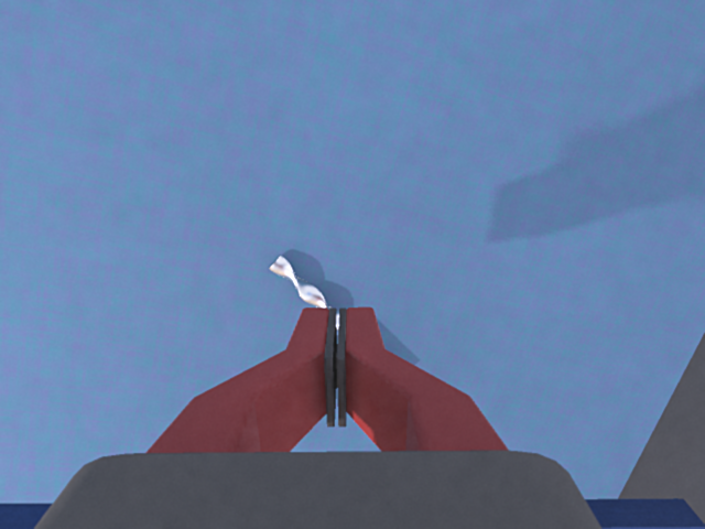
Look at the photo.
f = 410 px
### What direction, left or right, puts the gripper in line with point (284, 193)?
left

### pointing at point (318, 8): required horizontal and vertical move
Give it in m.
0.008 meters left, 0.101 meters up

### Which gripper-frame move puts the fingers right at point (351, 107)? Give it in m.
0.004 meters right, 0.067 meters up, 0.062 meters forward

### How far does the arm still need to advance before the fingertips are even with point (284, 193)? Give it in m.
about 0.054 meters

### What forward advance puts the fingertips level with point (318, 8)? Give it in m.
about 0.062 meters

